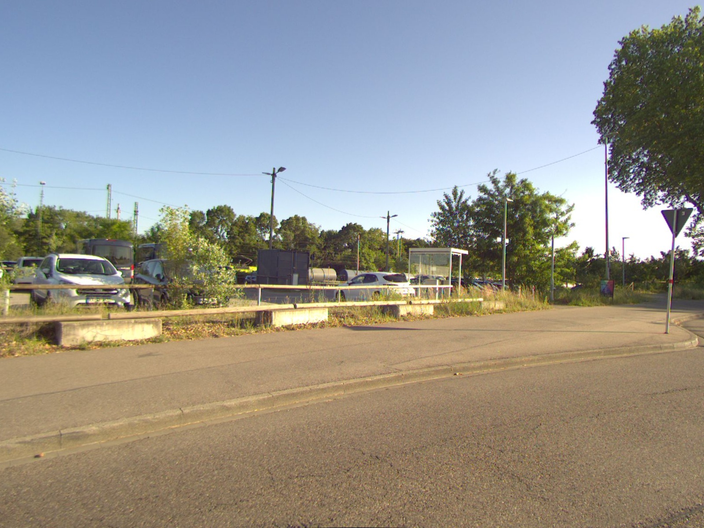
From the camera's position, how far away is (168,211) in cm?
1105

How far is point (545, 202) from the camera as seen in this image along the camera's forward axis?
23023 millimetres

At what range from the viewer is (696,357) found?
7.89 m

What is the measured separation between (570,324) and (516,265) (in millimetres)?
12435

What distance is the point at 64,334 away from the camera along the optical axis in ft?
24.1

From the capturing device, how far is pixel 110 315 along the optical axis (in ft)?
25.7

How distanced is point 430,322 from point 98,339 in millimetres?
7207

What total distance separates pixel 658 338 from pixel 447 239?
14072 millimetres

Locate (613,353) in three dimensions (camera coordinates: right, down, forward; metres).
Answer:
(5.00, 1.66, 8.20)

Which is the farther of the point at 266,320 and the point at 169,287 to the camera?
the point at 169,287

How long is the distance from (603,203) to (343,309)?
1804cm

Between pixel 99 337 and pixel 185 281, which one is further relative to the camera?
pixel 185 281

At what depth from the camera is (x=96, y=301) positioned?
1042 centimetres

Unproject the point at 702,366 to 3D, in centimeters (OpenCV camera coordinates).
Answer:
(587, 164, 716)

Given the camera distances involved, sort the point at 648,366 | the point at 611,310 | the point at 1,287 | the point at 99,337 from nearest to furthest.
1. the point at 648,366
2. the point at 99,337
3. the point at 1,287
4. the point at 611,310

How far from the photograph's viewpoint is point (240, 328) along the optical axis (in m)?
8.91

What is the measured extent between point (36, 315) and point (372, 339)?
228 inches

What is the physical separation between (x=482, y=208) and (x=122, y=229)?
105ft

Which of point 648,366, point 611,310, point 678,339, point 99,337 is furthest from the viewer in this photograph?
point 611,310

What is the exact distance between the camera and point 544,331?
994 centimetres

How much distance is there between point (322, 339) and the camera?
8.11 metres

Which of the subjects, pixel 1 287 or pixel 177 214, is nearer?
pixel 1 287

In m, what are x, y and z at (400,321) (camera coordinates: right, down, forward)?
(1.21, 1.38, 10.70)
